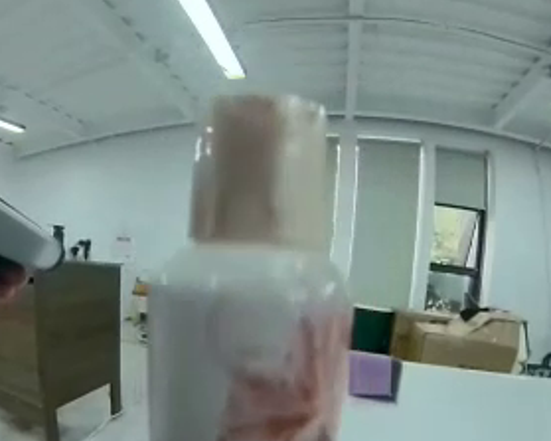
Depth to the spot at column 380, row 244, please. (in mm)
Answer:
3249 mm
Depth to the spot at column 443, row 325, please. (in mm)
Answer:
2212 mm
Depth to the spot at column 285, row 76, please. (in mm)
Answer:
3063 mm
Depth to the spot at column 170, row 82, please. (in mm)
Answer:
3003 mm
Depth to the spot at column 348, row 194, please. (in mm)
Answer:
3360 mm
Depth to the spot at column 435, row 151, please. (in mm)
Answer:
3307 mm
